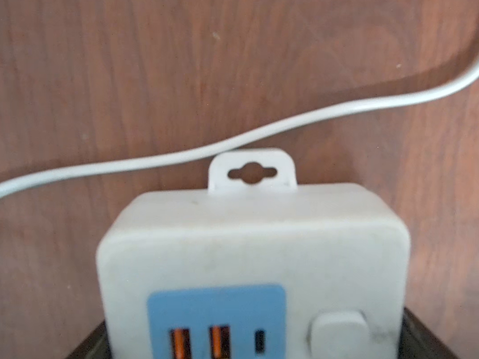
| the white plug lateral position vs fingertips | Left: 0.3 cm |
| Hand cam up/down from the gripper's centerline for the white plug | Up |
